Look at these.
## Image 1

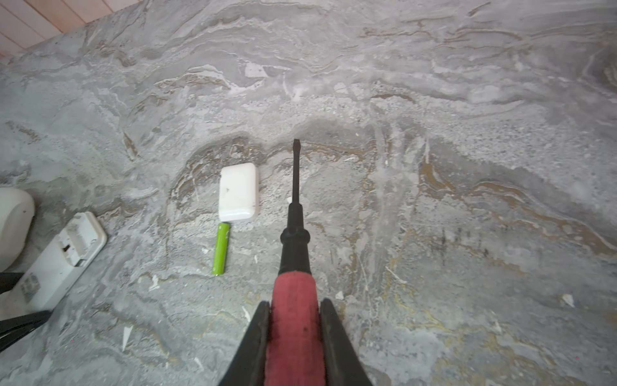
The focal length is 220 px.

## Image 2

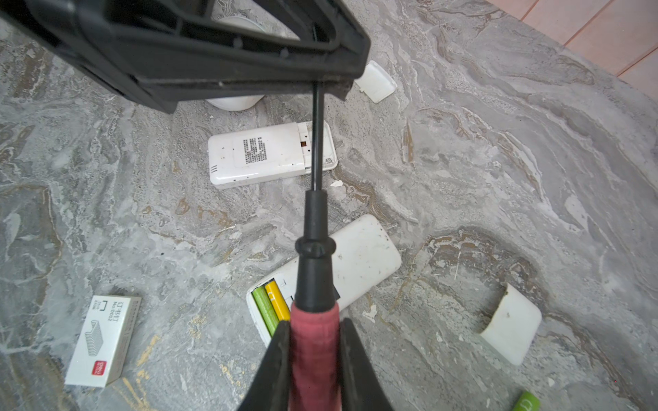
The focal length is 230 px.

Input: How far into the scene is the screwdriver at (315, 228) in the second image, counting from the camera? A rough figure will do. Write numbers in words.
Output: nine centimetres
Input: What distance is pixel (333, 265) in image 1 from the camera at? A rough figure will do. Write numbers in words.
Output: eighteen centimetres
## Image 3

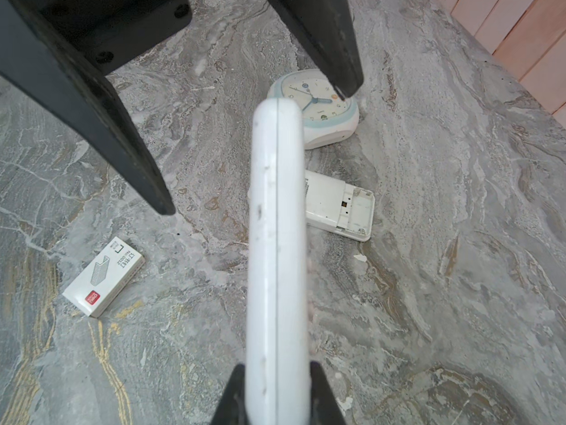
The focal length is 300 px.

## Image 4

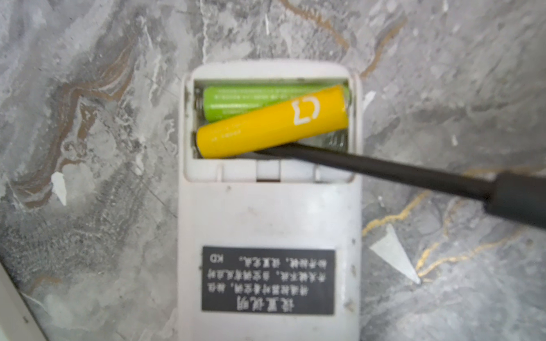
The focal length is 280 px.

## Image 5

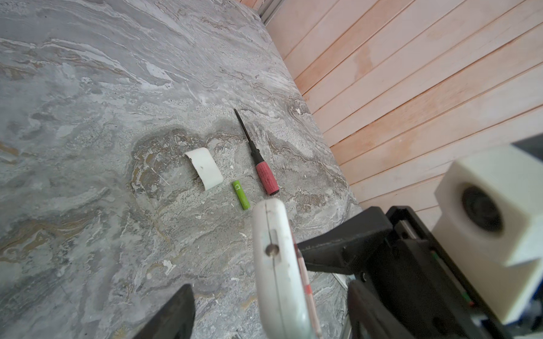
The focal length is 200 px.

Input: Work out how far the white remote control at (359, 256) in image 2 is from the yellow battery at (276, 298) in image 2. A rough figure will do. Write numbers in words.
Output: eight centimetres
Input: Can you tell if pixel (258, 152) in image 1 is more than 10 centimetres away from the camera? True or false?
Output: true
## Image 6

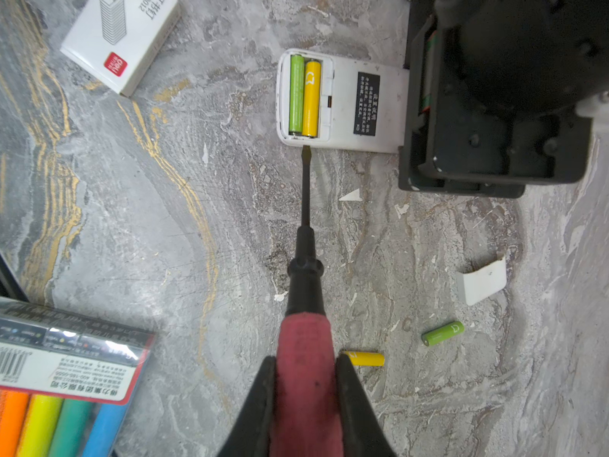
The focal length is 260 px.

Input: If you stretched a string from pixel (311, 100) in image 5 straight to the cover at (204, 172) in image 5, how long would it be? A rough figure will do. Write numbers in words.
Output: fifty centimetres
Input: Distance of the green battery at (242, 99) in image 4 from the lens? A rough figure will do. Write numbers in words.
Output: eight centimetres
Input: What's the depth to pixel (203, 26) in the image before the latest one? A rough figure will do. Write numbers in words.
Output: forty-one centimetres
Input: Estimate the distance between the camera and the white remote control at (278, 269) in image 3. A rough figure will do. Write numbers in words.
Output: eight centimetres
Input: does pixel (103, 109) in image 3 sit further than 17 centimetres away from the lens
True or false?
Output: false
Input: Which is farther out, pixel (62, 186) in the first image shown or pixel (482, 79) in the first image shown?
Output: pixel (62, 186) in the first image shown
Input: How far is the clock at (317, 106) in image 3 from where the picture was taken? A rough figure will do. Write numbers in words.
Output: thirty-four centimetres
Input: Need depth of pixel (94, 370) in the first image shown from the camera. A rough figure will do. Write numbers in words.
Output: twenty centimetres
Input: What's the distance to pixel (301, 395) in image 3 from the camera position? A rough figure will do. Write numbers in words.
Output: seven centimetres
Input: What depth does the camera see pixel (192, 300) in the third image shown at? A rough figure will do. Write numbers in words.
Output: twenty-six centimetres
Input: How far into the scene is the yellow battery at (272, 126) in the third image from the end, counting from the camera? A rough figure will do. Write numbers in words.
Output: eight centimetres
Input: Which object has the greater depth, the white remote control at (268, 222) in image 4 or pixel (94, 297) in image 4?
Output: pixel (94, 297) in image 4
